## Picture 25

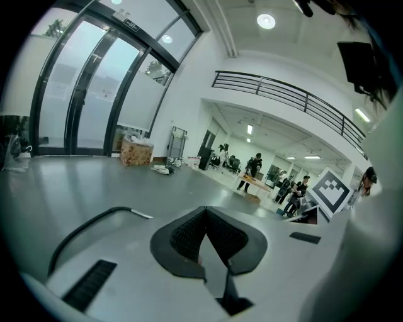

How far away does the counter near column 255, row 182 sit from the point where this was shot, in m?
2.51
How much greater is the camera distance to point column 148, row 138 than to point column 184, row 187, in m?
0.45
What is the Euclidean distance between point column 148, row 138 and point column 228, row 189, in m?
2.56
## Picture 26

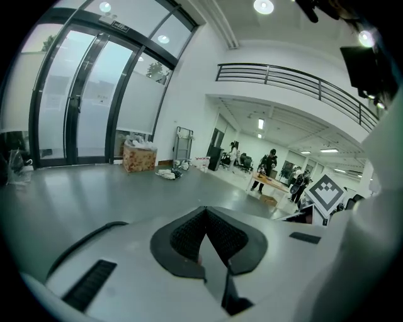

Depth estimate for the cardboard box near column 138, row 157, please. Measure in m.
1.61
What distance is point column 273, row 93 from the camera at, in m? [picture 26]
1.66
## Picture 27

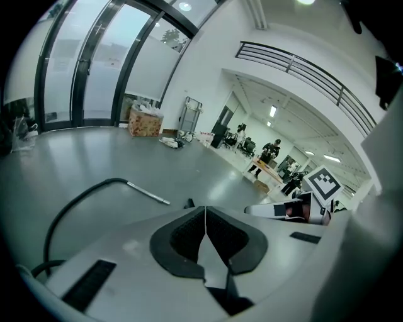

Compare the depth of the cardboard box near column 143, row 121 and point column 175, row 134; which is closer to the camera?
cardboard box near column 143, row 121
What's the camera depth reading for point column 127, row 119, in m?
1.66
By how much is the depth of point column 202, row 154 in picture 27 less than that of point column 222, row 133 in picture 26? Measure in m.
2.73
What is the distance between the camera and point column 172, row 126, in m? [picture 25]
2.48
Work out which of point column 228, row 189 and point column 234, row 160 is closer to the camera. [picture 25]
point column 228, row 189
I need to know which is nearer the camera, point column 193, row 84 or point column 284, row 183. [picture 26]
point column 193, row 84
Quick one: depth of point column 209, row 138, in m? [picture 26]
3.82
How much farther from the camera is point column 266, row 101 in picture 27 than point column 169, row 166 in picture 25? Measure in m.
0.71
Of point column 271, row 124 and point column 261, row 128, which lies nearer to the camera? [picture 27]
point column 271, row 124
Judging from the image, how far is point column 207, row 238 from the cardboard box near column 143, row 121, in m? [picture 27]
2.04
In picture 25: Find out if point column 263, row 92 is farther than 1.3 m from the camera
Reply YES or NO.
YES
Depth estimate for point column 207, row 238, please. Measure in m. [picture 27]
0.74
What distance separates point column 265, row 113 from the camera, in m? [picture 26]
2.84
